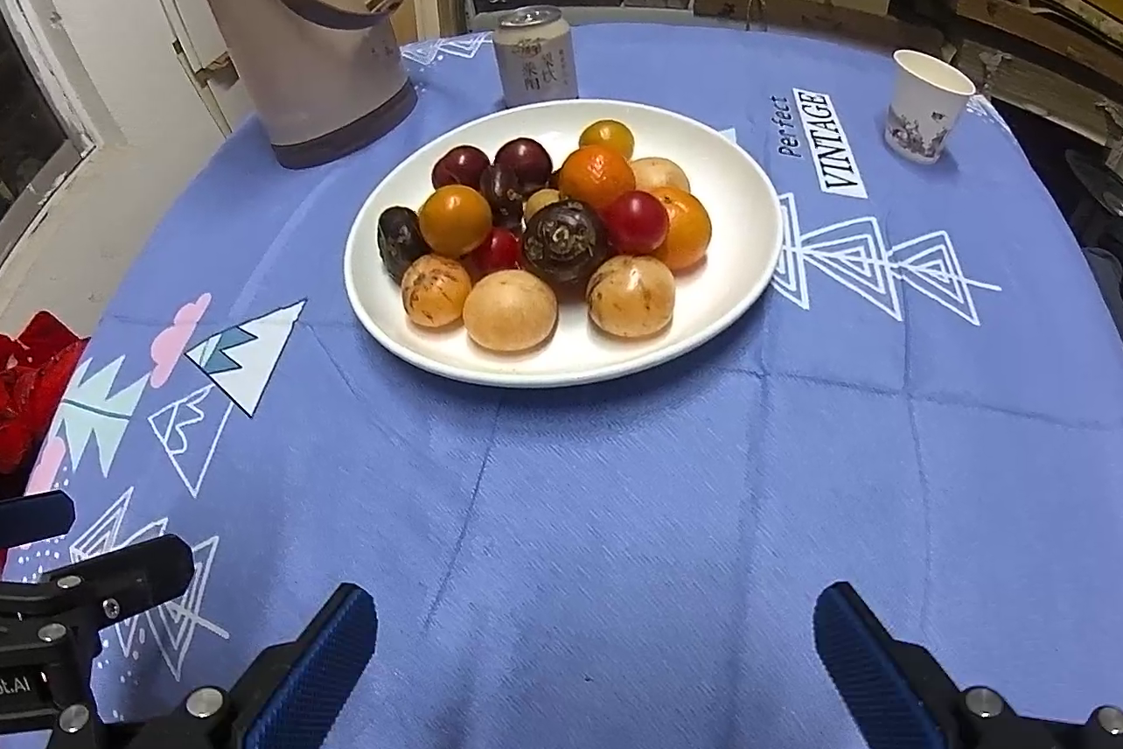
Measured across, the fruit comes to 3.9cm.
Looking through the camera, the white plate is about 26.3cm away.
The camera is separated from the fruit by 24.5cm.
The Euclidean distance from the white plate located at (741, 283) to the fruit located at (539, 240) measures 10.5cm.
